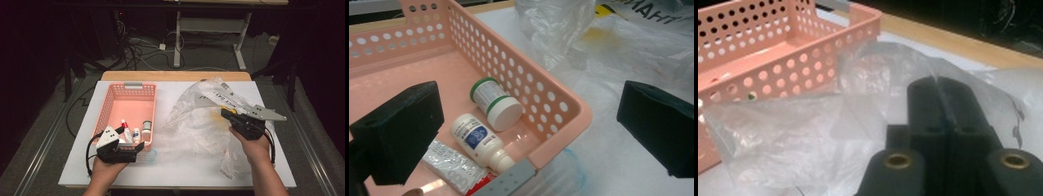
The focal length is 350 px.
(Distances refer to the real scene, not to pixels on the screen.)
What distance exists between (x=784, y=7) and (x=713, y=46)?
122mm

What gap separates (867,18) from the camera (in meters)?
0.424

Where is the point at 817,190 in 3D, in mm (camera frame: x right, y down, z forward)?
(-42, 75, 287)

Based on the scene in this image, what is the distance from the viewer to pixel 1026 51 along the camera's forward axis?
71.73 inches

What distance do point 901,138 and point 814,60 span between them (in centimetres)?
29.8

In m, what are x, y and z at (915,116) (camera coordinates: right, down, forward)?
(0.012, 0.005, 0.089)

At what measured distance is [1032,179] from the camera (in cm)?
6.2

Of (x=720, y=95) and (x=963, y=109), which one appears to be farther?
(x=720, y=95)

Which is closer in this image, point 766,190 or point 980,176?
point 980,176

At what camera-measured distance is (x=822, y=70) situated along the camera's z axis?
0.385 m

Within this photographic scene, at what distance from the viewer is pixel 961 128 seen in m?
0.079

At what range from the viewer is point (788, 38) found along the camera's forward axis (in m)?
0.567

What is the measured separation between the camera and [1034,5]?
77.75 inches

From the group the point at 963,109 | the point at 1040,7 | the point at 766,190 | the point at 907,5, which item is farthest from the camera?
the point at 1040,7

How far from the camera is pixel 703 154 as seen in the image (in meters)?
0.328

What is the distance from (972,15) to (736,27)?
56.76 inches

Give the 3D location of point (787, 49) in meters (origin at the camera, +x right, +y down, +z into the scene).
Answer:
(-0.125, -0.074, 0.541)

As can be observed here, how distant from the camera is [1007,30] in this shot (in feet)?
6.385

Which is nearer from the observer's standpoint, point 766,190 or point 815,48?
point 766,190

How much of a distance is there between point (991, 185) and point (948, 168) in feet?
0.051

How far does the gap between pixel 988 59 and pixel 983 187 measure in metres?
0.456

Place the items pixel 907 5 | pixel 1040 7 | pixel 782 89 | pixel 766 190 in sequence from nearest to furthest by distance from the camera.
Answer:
pixel 766 190
pixel 782 89
pixel 907 5
pixel 1040 7
